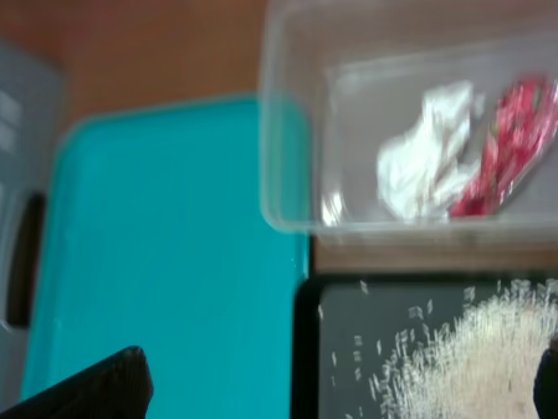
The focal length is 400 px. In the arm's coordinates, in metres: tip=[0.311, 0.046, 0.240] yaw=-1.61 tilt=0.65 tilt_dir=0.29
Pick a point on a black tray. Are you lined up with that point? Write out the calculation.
Black tray: at (370, 316)
Where the gripper would land if lowered straight down: (415, 319)
Error right in the picture: about -0.037 m
Error up in the picture: about 0.002 m
Picture right, in the arm's axes = (cos(yaw), sin(yaw)) = (cos(-1.61), sin(-1.61)) = (-0.039, -0.999)
Picture up, in the arm's axes = (-sin(yaw), cos(yaw)) = (0.999, -0.039)
Move = error right * picture right + error up * picture up = -0.037 * (-0.039, -0.999) + 0.002 * (0.999, -0.039) = (0.003, 0.037) m
Goal = tip + move = (0.311, 0.046) + (0.003, 0.037) = (0.314, 0.083) m
Length of the move = sqrt(0.003^2 + 0.037^2) = 0.037 m
Lined up (within 0.02 m)? 0.037 >= 0.02, so no
